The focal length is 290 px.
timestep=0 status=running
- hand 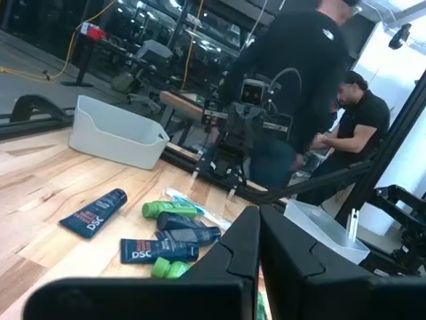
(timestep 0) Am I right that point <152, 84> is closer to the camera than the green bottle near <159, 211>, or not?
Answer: No.
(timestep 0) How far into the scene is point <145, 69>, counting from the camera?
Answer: Point <145, 69> sits about 15.4 feet away.
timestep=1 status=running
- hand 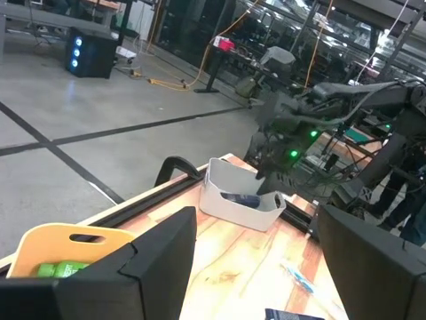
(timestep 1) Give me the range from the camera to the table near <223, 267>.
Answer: 1.8 feet.
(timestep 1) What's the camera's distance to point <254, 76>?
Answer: About 16.4 feet from the camera.
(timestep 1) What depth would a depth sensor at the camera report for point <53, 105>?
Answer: Its depth is about 9.0 feet.
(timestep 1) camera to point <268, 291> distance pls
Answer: 1.7 feet or so.
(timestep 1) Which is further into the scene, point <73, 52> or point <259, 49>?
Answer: My answer is point <259, 49>.
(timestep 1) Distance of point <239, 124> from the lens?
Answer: It's 14.3 feet away.
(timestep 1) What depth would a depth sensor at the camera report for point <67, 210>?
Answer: I'd say 5.6 feet.
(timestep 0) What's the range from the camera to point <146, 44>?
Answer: It's about 15.0 feet away.
